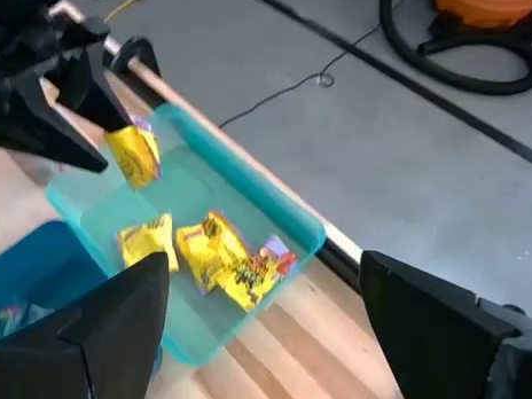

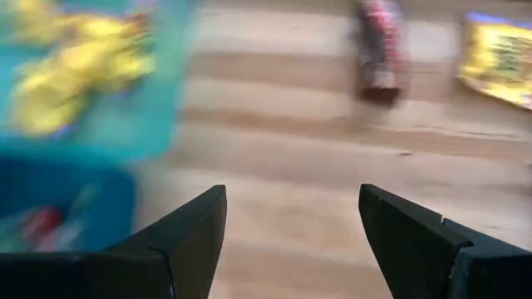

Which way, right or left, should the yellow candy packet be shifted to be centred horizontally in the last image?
Left.
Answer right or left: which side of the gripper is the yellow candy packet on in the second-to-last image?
Left.
